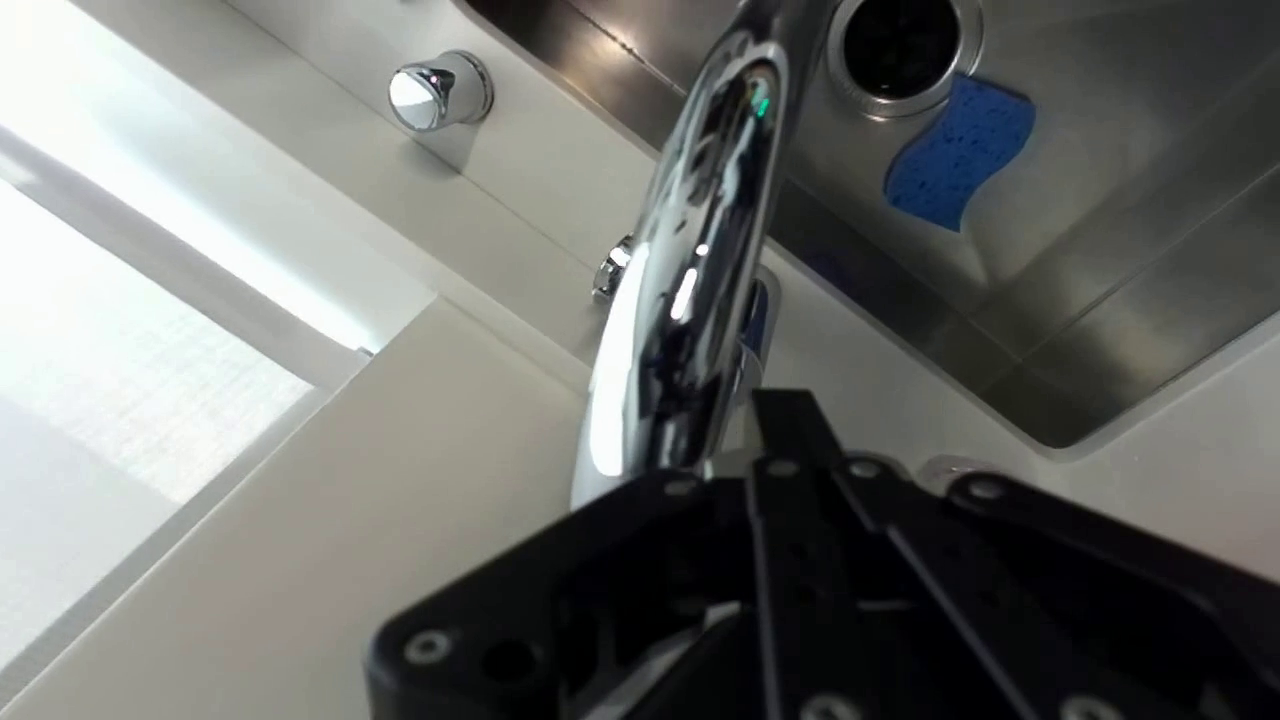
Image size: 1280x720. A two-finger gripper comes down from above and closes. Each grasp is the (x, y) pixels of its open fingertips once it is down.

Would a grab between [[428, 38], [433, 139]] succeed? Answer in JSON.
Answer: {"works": true}

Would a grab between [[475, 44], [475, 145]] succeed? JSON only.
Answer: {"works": false, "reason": "slips"}

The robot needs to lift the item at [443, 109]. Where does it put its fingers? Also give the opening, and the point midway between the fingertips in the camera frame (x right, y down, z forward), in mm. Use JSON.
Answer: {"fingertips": [[422, 42], [465, 138]], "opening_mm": 64, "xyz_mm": [-132, -180, 485]}

